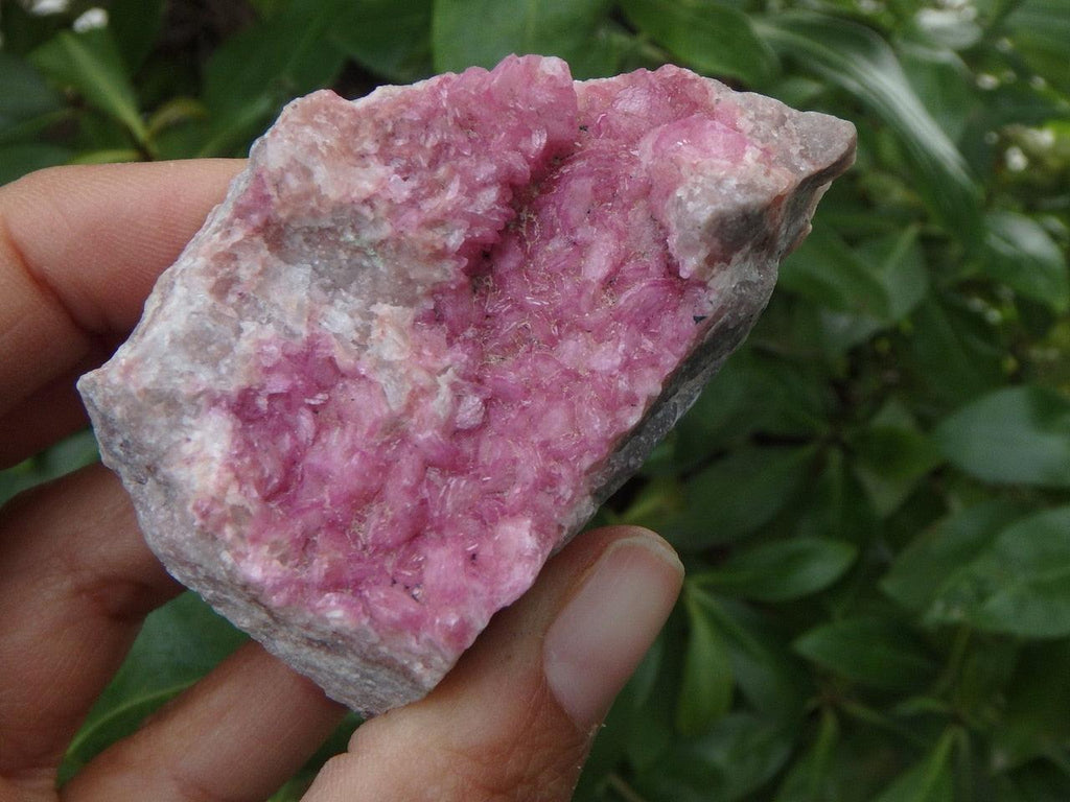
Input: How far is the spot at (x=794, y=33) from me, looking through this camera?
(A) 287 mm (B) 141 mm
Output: (A)
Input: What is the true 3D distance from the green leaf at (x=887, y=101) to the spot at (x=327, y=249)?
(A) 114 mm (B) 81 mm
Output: (A)
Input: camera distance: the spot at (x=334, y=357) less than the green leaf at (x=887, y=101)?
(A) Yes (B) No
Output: (A)
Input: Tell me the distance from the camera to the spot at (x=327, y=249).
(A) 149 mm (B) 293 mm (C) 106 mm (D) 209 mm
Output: (D)
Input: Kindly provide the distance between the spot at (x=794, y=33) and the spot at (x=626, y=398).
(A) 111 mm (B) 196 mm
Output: (A)
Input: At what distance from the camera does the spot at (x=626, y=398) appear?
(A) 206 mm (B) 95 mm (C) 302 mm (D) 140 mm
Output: (A)
